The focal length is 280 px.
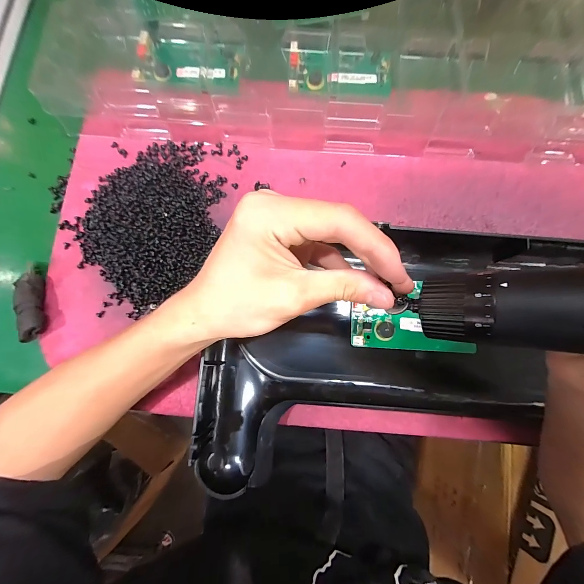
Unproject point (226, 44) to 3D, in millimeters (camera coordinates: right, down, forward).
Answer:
(-67, -255, 292)

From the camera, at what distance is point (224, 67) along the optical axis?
29.4 cm

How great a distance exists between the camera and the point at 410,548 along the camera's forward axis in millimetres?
347

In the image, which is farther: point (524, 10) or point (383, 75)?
point (524, 10)

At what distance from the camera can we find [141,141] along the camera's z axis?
0.28 metres

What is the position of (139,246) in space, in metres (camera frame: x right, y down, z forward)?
(-0.131, -0.039, 0.243)

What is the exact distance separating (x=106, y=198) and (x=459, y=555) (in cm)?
79.9

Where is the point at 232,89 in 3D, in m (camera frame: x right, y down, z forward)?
(-0.061, -0.206, 0.289)

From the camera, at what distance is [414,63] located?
0.28 m

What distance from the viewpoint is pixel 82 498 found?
215 millimetres

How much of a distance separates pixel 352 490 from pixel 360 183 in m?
0.37

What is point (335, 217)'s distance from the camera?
130 mm

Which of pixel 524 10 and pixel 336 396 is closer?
pixel 336 396

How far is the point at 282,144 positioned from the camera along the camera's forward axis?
0.28 metres

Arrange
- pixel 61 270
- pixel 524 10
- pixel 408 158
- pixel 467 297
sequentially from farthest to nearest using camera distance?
pixel 524 10
pixel 408 158
pixel 61 270
pixel 467 297

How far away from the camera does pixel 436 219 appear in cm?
27.4

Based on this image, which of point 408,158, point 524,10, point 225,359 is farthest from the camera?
point 524,10

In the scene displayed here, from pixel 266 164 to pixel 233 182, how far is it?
0.04 meters

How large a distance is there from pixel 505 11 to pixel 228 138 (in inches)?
14.65

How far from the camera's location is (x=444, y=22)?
0.29m

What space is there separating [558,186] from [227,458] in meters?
0.40

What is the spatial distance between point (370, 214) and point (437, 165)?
0.09 meters

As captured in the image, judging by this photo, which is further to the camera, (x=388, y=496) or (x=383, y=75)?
(x=388, y=496)
